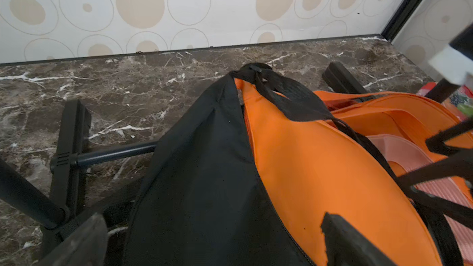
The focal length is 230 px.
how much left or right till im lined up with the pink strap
right: 10.9 in
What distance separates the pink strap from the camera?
9.5 in
